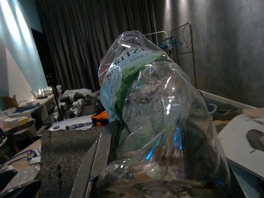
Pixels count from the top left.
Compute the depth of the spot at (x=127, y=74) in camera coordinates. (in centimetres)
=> About 10.3 centimetres
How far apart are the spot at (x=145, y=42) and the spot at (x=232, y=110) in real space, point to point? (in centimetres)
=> About 60.8 centimetres
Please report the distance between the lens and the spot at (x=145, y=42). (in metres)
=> About 0.135 metres
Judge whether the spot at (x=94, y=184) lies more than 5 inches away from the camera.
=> No
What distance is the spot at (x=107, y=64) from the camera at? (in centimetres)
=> About 13.6 centimetres
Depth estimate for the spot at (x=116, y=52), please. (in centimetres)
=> About 13.3 centimetres
